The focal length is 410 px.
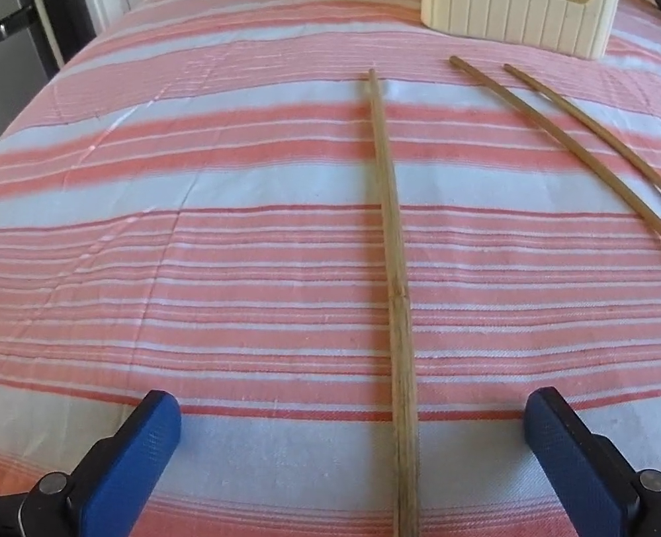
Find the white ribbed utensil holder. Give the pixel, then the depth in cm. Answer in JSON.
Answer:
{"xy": [527, 1], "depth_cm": 23.1}

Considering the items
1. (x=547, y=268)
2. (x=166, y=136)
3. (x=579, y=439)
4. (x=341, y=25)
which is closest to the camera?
(x=579, y=439)

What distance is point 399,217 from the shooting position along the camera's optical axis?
152mm

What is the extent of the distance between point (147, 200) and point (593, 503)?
0.623 ft

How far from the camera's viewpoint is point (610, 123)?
194 millimetres

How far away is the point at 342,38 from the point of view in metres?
0.265

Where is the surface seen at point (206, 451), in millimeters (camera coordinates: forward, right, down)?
(102, -35, 50)

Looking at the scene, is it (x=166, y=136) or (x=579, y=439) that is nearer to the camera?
(x=579, y=439)

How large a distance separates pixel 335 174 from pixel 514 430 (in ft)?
0.394

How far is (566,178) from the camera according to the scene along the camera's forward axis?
16.2 centimetres

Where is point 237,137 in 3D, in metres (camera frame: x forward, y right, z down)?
(0.192, -0.046, -0.065)

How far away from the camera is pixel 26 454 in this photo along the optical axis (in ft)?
0.324

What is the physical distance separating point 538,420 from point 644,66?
363 mm

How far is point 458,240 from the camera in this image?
0.143 metres

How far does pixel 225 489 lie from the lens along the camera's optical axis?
95mm

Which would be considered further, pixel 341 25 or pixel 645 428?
pixel 341 25

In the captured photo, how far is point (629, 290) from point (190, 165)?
196 millimetres

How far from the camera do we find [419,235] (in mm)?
145

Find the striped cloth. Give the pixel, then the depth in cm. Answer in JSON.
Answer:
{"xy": [155, 240], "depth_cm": 15.3}
